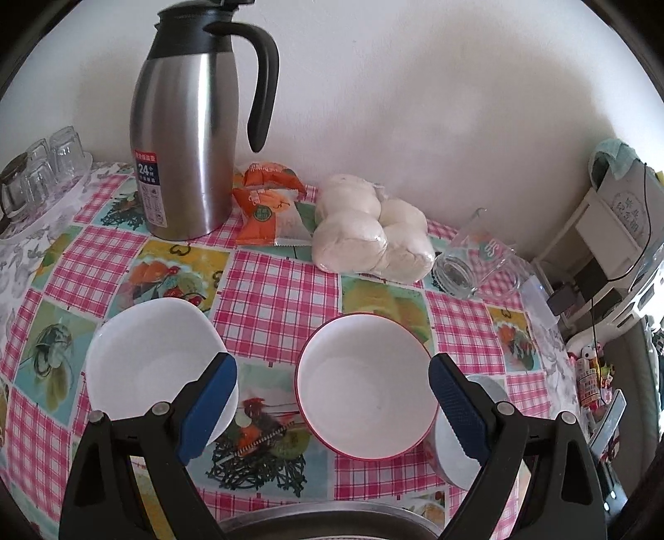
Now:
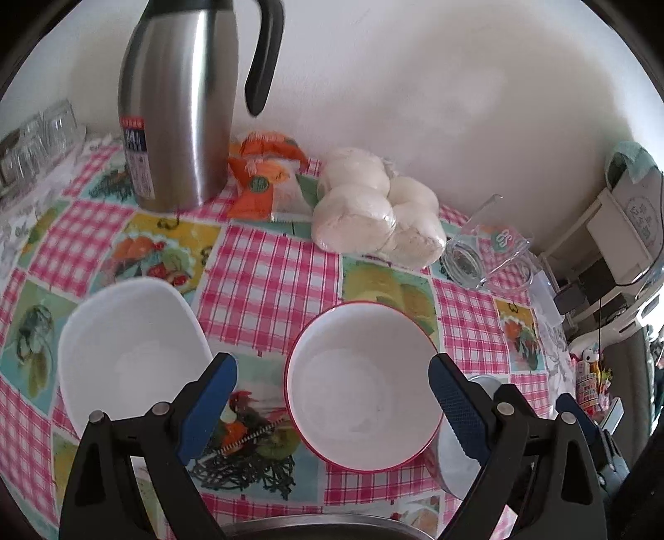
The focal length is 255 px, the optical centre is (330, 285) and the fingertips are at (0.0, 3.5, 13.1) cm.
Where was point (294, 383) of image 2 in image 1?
[302, 388]
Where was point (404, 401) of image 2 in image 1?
[403, 400]
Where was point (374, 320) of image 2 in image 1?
[372, 330]
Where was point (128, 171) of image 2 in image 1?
[140, 201]
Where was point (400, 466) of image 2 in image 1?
[403, 459]
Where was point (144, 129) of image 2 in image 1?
[157, 163]
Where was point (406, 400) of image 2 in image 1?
[404, 399]
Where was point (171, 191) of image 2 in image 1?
[182, 220]
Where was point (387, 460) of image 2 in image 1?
[389, 452]
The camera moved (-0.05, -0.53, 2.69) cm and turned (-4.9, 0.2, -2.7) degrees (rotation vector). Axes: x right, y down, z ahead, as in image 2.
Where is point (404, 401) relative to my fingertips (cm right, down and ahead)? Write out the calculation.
Same point in image 1: (403, 400)
Lens distortion: noticeable, but triangulation still works here
With the camera's turn undone = (403, 400) rotated by (4.9, -0.2, 2.7) degrees = (395, 378)
Parallax in y = 378 - 401 = -23 px
Pixels from centre = 378 - 285 = 93 px
Depth = (focal length × move down - pixels from centre × move ahead) / parallax = (255 × (-0.53) - 93 × 2.69) / (-23) = (-135.15 - 250.17) / (-23) = -385.32 / (-23) = 16.8 cm
Right of the camera ≈ 5.4 cm
Down from the camera ≈ 8.5 cm
From the fingertips = (right, down, depth) - fingertips = (5.4, 8.5, 16.8) - (0.0, 3.5, 13.1) = (5.4, 5.0, 3.7) cm
Between the fingers? no
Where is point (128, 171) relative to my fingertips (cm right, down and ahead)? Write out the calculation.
Same point in image 1: (140, 201)
Lens distortion: too large to triangulate
Depth by eye ≈ 18.6 cm
Right of the camera ≈ -21.4 cm
Down from the camera ≈ -12.1 cm
From the fingertips = (right, down, depth) - fingertips = (-21.4, -12.1, 18.6) - (0.0, 3.5, 13.1) = (-21.4, -15.6, 5.5) cm
Between the fingers? no
